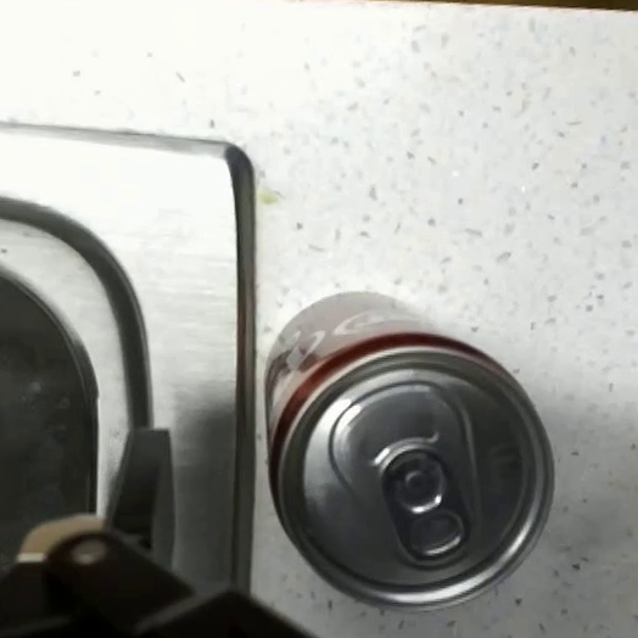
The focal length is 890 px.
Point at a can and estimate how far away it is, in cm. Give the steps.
Pixel: (412, 464)
Opposite edges: (323, 576), (466, 342)
Size in the image = sqrt((466 - 323)**2 + (576 - 342)**2) = 274 px
Real size ~ 5.7 cm
Distance = focal length * real size / size in the image = 890 * 5.7 / 274 = 18.5 cm
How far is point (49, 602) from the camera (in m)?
0.111
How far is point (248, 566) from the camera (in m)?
0.284
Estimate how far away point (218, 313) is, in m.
0.264
